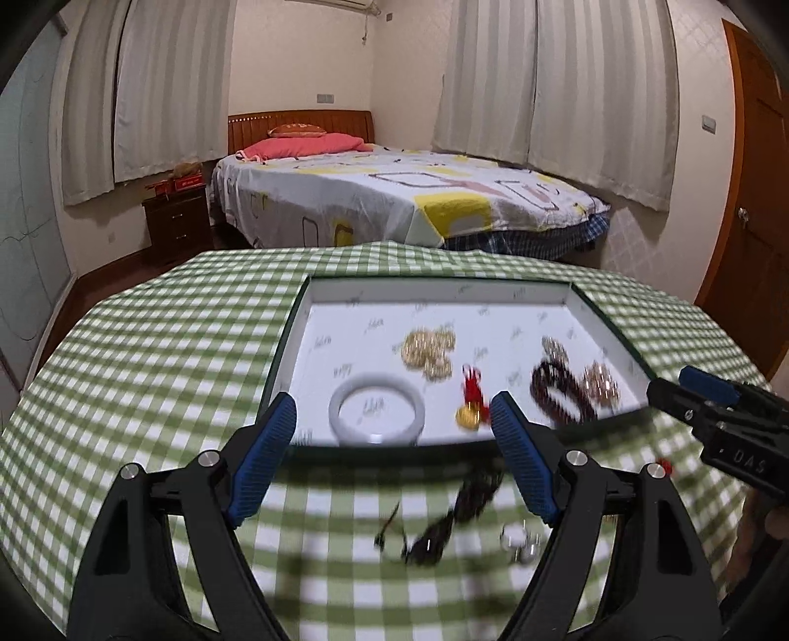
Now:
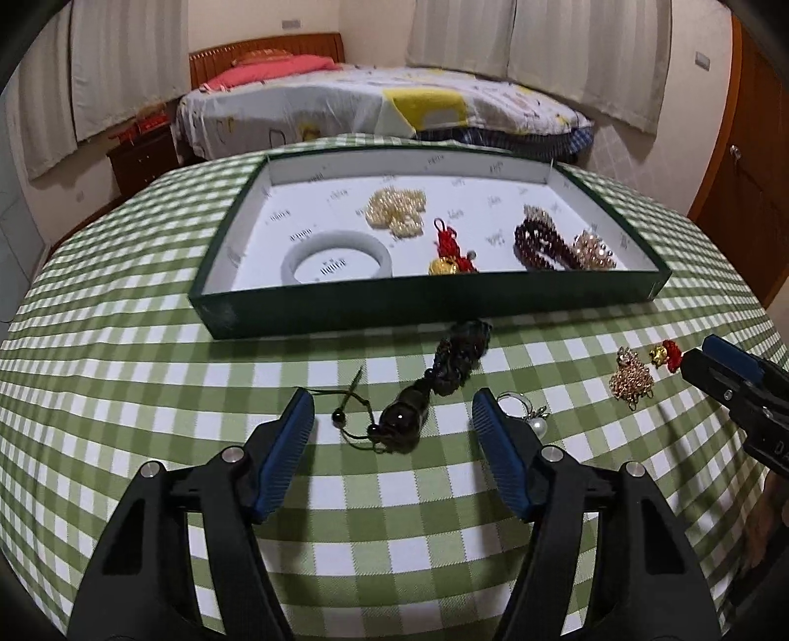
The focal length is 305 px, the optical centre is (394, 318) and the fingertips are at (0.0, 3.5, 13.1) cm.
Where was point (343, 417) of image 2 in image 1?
[383, 541]
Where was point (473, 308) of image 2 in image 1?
[491, 452]
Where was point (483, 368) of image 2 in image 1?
[494, 506]
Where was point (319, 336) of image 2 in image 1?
[363, 471]
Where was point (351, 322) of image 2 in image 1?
[390, 463]
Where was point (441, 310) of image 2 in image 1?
[464, 455]
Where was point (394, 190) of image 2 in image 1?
[427, 332]
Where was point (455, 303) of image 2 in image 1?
[476, 454]
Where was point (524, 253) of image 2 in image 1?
[538, 392]
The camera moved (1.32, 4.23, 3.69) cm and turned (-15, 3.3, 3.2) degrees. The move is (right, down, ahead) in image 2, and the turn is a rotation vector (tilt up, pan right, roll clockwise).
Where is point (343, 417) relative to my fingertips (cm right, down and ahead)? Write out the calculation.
Match in image 1: (383, 541)
Lens distortion: large, but it has little effect on this depth
Corrected for the turn = (383, 541) rotated by (15, -3.3, -3.2) degrees = (377, 437)
Disparity in x = 377 - 343 = 34 px
Pixels from centre = 377 - 394 = -17 px
Depth = (focal length × move right - pixels from centre × move ahead) / disparity = (305 × 1.32 - (-17) × 3.69) / 34 = (402.6 - (-62.73)) / 34 = 465.33 / 34 = 13.7 cm
Right of the camera ≈ -2.4 cm
Down from the camera ≈ 4.7 cm
From the fingertips = (right, down, depth) - fingertips = (-2.4, 4.7, 13.7) - (0.0, 3.5, 13.1) = (-2.4, 1.2, 0.6) cm
Between the fingers? maybe
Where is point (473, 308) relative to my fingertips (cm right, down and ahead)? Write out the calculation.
Match in image 1: (491, 452)
Lens distortion: too large to triangulate
Depth by eye ≈ 16.1 cm
Right of the camera = (x - centre x) × depth / focal length = (473 - 394) × 16.1 / 305 = 4.2 cm
Down from the camera = (y - centre y) × depth / focal length = (308 - 318) × 16.1 / 305 = -0.5 cm
From the fingertips = (right, down, depth) - fingertips = (4.2, -0.5, 16.1) - (0.0, 3.5, 13.1) = (4.2, -4.0, 3.0) cm
Between the fingers? no
